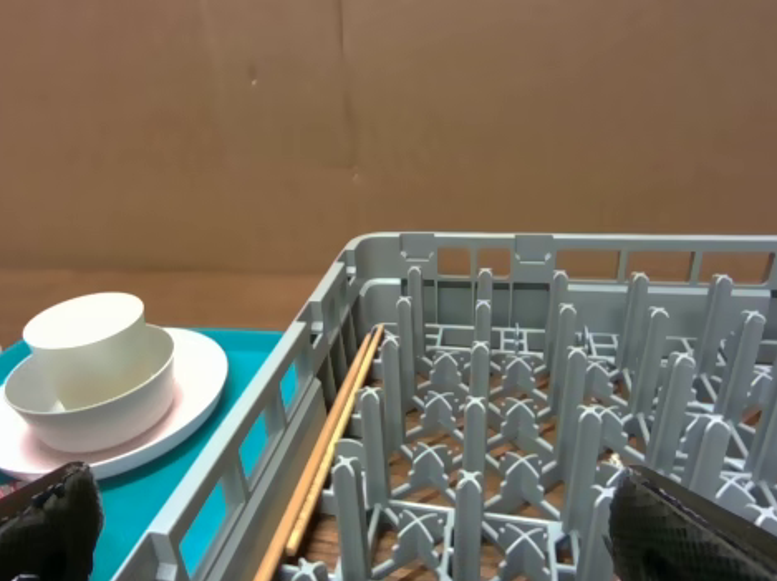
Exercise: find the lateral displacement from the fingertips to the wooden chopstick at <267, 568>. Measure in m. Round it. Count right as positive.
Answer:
-0.04
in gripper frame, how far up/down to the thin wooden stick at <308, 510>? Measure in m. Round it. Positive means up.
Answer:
-0.16
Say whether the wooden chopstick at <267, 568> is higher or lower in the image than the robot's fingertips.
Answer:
lower
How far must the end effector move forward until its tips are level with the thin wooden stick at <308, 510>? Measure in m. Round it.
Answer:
0.15
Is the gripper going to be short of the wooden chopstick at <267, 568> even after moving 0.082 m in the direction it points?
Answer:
yes
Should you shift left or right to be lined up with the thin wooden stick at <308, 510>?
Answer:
left
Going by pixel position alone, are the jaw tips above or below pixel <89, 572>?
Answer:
above
